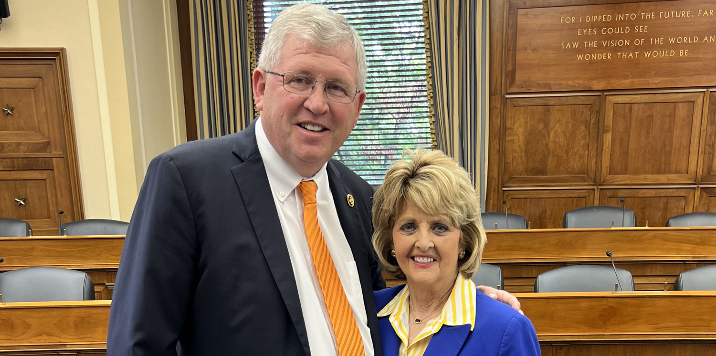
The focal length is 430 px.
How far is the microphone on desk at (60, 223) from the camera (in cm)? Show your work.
Edge pixels: (61, 210), (58, 235)
True span ~ 28.0 cm
Span in the image = sqrt((61 - 58)**2 + (235 - 210)**2) = 25 px
Distance from the camera = focal length * true span / span in the image = 430 * 28.0 / 25 = 481.6 cm
